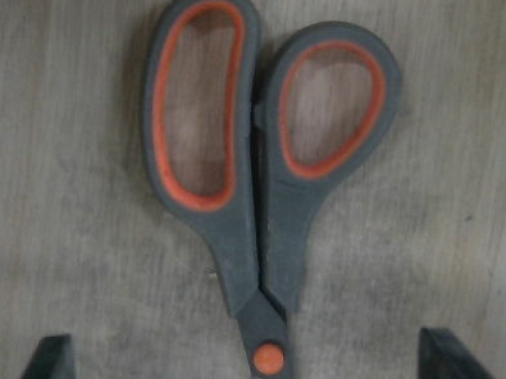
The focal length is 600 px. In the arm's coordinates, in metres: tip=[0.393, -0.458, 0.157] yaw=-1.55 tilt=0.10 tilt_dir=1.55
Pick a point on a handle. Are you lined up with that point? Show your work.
Handle: pixel (223, 217)
Where the gripper would land: (246, 304)
Offset right in the image: about -0.006 m
Offset up in the image: about 0.030 m
Image right, in the arm's axes = (cos(yaw), sin(yaw)) = (cos(-1.55), sin(-1.55)) = (0.021, -1.000)
Image up, in the arm's axes = (-sin(yaw), cos(yaw)) = (1.000, 0.021)
Move = offset right * image right + offset up * image up = -0.006 * (0.021, -1.000) + 0.030 * (1.000, 0.021) = (0.030, 0.007) m
New position = tip + move = (0.393, -0.458) + (0.030, 0.007) = (0.423, -0.451) m
Distance to move = sqrt(0.030^2 + 0.007^2) = 0.031 m
Lined up (within 0.02 m)? 0.031 >= 0.02, so no
